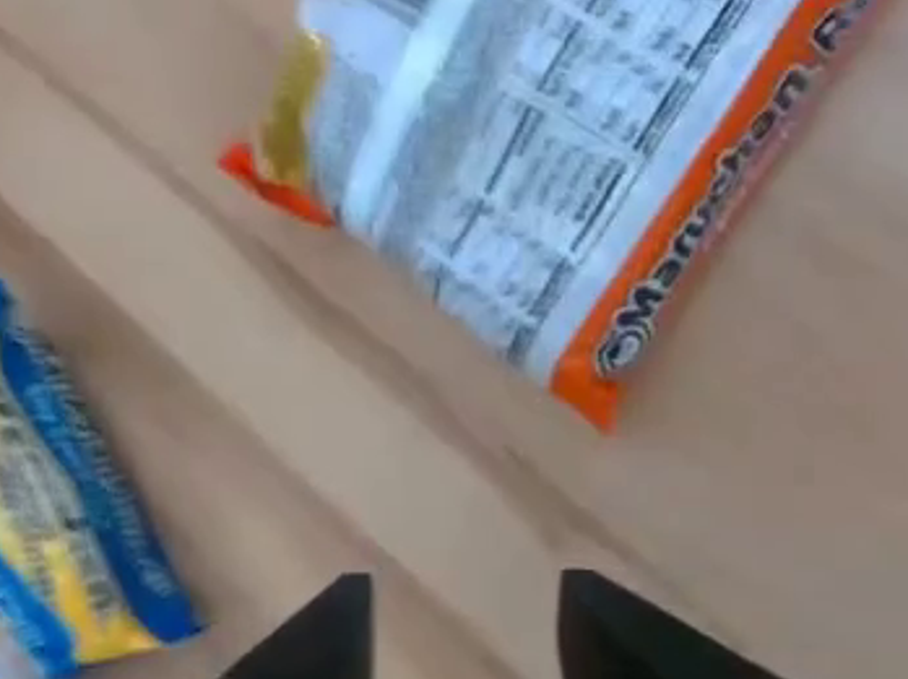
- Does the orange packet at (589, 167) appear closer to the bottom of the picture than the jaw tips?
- no
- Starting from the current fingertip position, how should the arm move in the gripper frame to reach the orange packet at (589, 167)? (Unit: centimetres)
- 2.9 cm right, then 5.2 cm up, then 7.2 cm forward
